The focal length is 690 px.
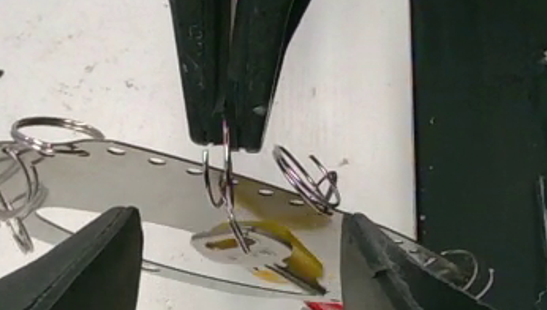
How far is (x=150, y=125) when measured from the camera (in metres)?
0.420

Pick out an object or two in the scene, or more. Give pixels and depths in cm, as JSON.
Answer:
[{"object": "yellow-tagged key", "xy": [267, 252], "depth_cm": 18.2}]

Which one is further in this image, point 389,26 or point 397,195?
point 389,26

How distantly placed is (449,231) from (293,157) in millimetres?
91

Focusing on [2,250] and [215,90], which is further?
[2,250]

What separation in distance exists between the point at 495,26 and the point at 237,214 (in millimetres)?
279

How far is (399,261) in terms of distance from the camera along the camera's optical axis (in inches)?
4.34

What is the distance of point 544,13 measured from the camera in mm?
395

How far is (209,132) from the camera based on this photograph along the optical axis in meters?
0.163

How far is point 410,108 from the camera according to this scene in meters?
0.389

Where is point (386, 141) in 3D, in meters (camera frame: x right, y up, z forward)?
(0.063, 0.008, 0.382)

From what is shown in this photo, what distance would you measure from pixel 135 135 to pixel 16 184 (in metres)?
0.249

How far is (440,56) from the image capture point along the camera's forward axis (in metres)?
0.397

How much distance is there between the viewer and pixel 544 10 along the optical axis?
396 mm

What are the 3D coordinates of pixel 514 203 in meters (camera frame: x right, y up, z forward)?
(0.122, -0.024, 0.348)

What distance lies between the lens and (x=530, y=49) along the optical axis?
0.386 meters

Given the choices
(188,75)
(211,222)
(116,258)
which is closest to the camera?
(116,258)

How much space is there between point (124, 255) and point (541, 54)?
0.317 metres
